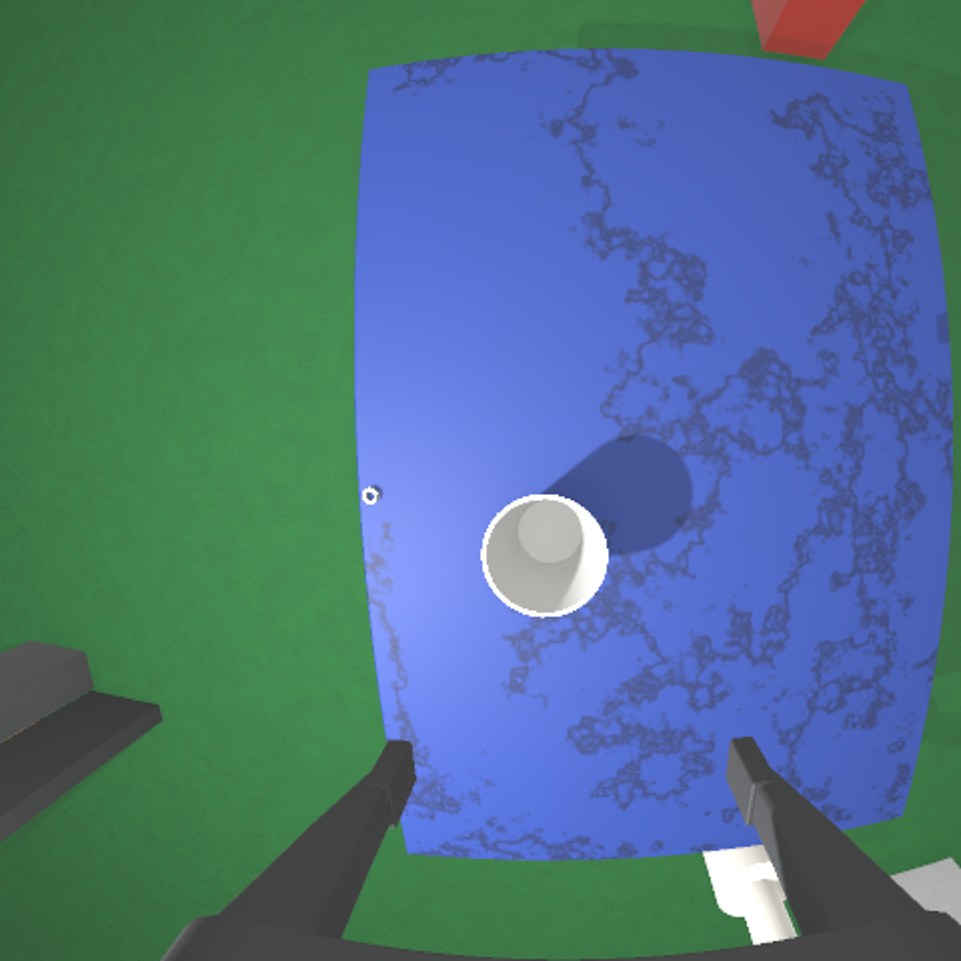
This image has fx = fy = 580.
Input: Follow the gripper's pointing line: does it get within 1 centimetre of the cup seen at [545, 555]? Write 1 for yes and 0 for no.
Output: 0
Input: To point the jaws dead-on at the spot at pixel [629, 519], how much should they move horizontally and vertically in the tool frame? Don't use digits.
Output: Right five centimetres, then up one centimetre
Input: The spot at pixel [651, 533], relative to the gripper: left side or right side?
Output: Right
